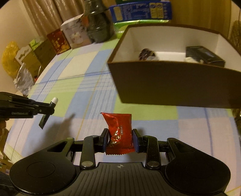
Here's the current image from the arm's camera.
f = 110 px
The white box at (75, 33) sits 49.6 cm from the camera.
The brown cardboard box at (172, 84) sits 18.7 cm from the camera.
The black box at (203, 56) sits 23.2 cm from the camera.
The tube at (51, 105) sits 23.9 cm from the camera.
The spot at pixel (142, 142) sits 9.6 cm from the camera.
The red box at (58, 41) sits 52.9 cm from the camera.
